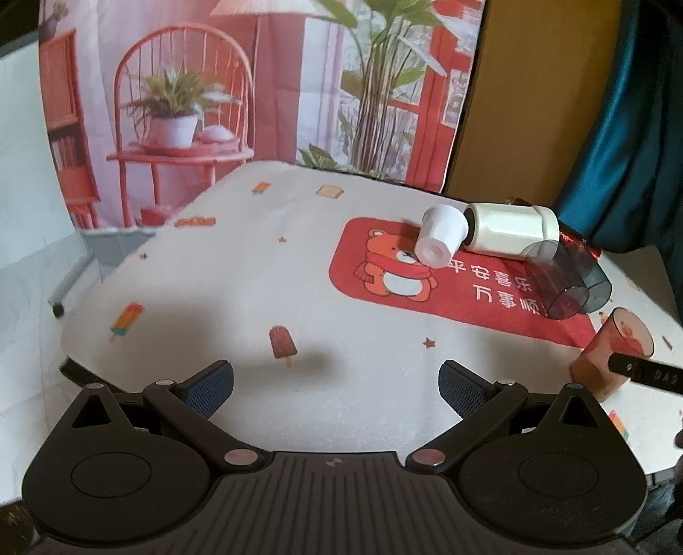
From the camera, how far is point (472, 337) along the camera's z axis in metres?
0.302

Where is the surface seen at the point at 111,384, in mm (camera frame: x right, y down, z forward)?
(-191, 82, 213)

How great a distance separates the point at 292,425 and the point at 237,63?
709 mm

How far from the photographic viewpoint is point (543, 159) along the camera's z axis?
51.8cm

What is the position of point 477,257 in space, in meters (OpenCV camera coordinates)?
(0.199, -0.043, 0.413)

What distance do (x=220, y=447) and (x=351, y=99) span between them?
72.2cm

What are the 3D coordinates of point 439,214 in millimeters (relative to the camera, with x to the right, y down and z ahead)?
(128, -90, 371)

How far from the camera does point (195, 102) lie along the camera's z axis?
0.608 metres

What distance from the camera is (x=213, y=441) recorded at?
65mm

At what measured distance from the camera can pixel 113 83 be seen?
53.1cm

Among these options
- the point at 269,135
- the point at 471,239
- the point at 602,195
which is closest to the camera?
the point at 471,239

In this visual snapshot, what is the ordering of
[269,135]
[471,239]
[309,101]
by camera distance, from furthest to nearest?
[269,135], [309,101], [471,239]

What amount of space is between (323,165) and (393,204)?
31.7 cm

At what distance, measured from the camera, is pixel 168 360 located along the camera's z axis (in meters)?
0.242

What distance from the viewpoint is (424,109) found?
0.624 m

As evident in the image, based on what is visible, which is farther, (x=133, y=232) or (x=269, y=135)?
(x=133, y=232)

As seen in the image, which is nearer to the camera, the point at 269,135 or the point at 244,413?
the point at 244,413

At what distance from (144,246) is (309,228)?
21.8 centimetres

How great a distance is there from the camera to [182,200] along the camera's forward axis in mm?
789

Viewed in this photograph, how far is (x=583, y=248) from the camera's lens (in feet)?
1.200

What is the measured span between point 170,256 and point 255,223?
121 mm

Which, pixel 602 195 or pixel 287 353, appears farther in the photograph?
pixel 602 195

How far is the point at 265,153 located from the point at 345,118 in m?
0.211
